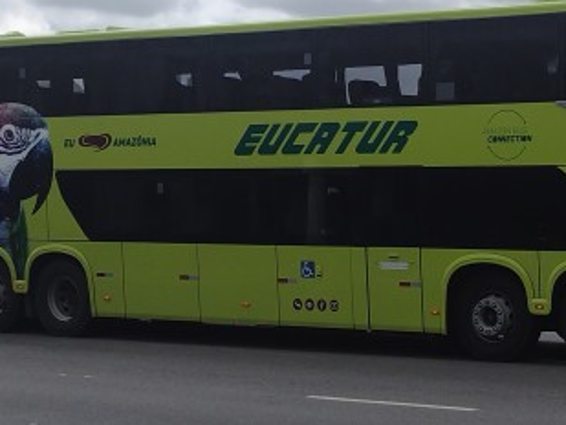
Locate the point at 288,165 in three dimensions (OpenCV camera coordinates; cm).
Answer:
(7, -57, 1757)

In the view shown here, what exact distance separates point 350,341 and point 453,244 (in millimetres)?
3247

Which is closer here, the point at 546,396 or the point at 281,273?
the point at 546,396

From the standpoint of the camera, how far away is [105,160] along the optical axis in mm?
19239

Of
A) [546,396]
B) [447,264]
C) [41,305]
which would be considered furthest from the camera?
[41,305]

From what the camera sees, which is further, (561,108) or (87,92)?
(87,92)

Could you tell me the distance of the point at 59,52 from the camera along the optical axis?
19.6 m

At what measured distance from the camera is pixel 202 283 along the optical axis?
1865 cm

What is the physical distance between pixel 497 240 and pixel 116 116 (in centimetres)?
573

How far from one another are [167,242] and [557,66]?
603cm

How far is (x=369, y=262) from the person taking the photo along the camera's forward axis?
17104mm

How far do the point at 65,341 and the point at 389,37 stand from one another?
6.50m

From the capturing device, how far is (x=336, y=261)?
1738cm

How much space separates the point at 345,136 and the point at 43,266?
5.66 m

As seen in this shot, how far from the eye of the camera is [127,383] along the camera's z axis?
15.2m

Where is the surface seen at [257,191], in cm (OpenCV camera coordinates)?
(-32, -26, 1792)

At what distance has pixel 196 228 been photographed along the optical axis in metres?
18.6

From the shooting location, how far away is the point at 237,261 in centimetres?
1828

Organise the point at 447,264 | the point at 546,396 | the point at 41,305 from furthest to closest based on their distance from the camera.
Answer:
the point at 41,305 → the point at 447,264 → the point at 546,396

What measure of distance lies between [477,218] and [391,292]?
149cm

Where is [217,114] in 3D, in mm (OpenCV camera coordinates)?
(-831, -1238, 18096)

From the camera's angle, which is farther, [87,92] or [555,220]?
[87,92]

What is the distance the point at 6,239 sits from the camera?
67.6 ft
